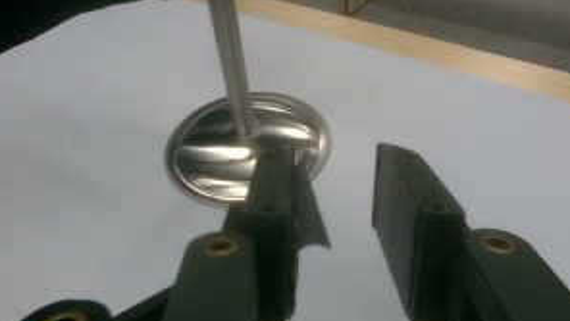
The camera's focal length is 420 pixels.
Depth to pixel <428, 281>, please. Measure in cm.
7.6
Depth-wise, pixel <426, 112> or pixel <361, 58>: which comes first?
pixel <426, 112>
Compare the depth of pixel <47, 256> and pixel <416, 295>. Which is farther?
pixel <47, 256>
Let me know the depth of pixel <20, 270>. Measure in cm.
30.5
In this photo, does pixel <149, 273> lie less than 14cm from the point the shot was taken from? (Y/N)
N
